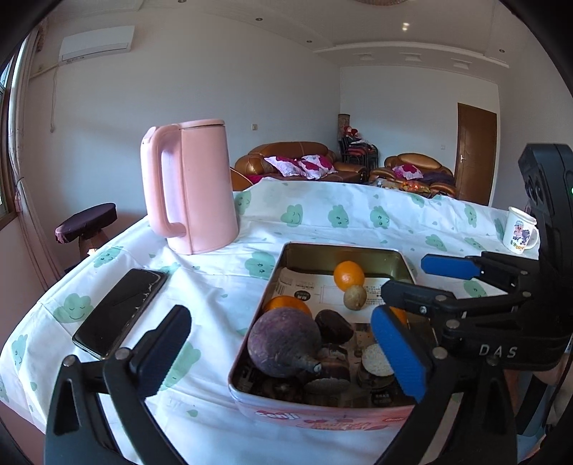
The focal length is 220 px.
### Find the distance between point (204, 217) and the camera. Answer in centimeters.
33.2 centimeters.

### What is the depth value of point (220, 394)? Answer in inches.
It's roughly 5.5 inches from the lens.

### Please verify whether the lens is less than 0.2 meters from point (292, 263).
Nope

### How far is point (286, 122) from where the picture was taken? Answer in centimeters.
About 306.5 centimeters from the camera.

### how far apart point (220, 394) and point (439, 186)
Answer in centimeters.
It comes to 373.1 centimeters.

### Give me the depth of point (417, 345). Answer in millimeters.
The camera is 67 millimeters from point (417, 345).

